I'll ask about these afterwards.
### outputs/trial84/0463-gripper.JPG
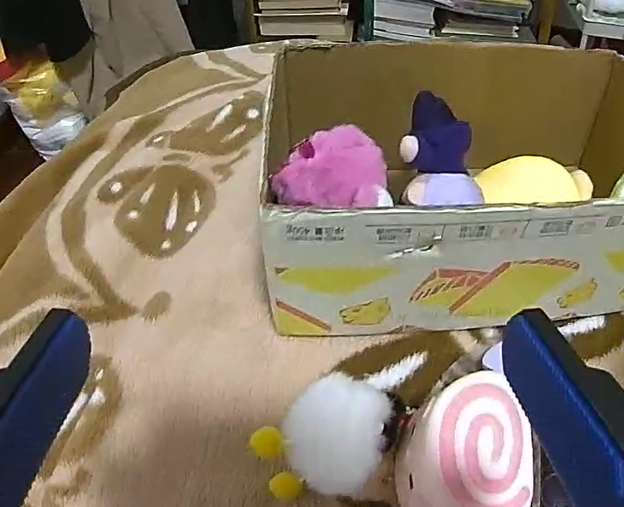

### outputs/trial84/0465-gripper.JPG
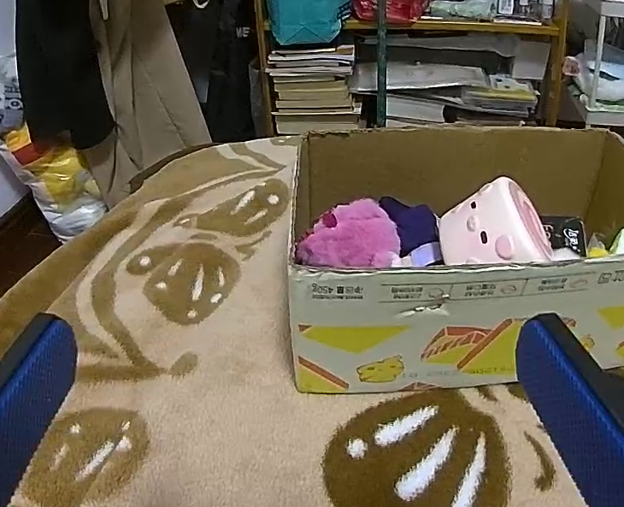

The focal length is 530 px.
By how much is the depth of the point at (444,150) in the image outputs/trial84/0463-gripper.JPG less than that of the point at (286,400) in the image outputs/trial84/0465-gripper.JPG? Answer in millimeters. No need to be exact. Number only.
55
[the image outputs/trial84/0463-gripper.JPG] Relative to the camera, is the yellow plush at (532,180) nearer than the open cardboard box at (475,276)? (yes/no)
no
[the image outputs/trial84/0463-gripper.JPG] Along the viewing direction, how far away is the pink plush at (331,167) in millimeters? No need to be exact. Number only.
235
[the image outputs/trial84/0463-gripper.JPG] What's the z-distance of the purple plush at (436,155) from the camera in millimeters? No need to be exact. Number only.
276
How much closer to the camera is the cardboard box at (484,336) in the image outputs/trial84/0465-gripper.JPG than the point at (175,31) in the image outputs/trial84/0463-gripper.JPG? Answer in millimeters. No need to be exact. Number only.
748
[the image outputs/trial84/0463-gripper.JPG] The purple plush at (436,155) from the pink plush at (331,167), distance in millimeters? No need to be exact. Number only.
73
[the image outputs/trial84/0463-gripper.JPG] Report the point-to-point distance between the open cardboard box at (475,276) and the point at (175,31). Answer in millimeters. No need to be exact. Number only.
991
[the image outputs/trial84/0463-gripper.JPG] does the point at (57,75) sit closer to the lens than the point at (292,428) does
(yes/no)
no
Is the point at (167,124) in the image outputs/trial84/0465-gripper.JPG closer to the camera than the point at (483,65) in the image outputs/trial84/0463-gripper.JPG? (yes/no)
no
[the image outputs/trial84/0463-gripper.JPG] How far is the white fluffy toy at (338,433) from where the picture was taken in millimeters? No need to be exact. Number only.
231
